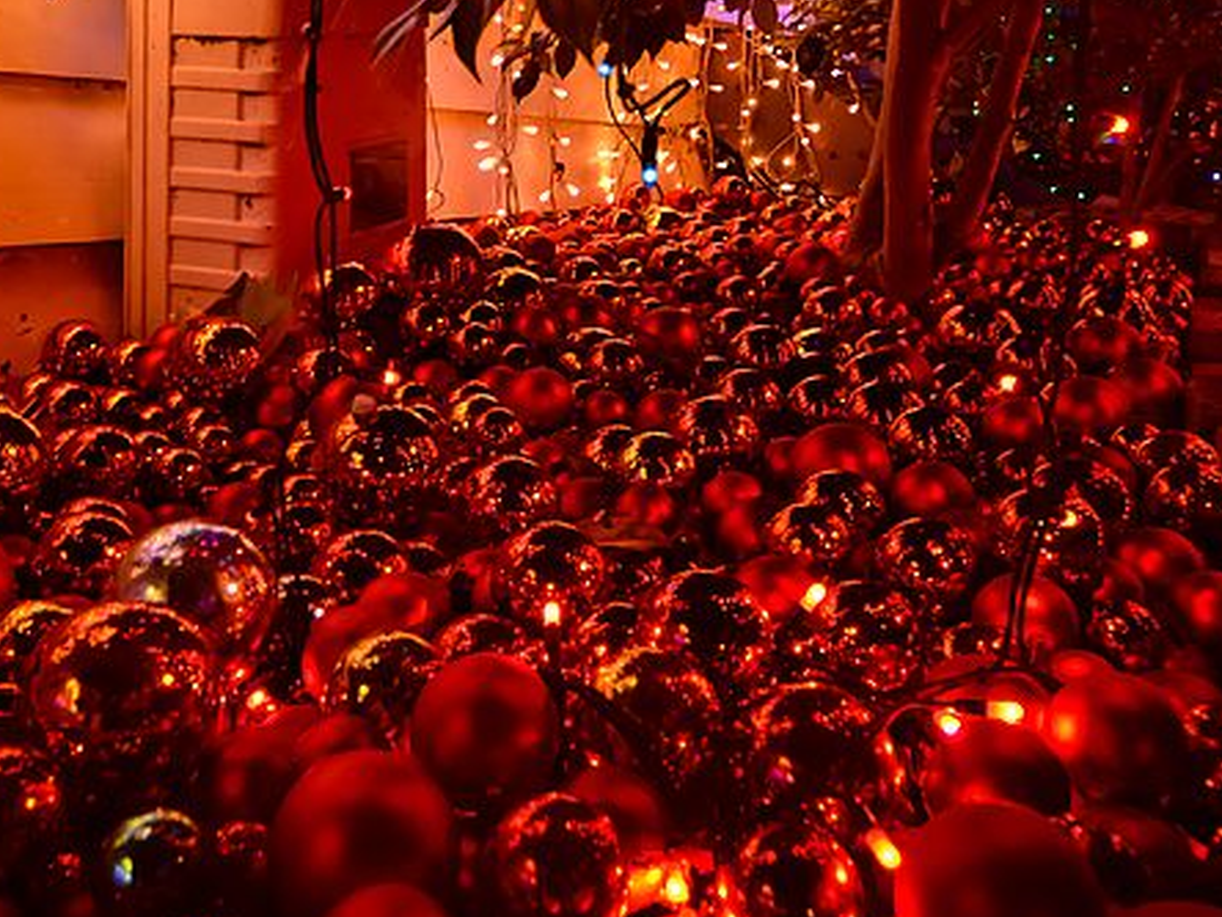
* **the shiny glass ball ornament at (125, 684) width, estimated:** 5 inches
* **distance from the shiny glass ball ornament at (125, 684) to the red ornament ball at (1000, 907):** 20 inches
